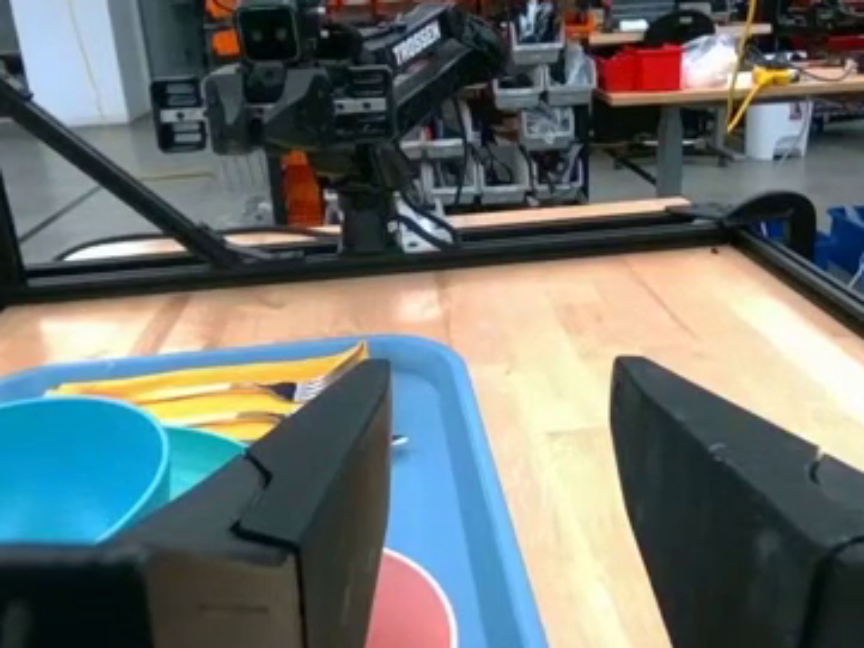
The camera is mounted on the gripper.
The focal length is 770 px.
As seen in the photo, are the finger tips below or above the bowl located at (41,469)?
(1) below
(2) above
(2)
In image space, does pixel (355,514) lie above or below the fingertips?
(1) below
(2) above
(1)
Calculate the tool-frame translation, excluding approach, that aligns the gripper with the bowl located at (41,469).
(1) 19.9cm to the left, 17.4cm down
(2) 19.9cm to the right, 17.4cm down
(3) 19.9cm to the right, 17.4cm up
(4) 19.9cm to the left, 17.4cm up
(1)
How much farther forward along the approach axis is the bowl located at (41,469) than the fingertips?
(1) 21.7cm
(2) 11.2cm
(1)
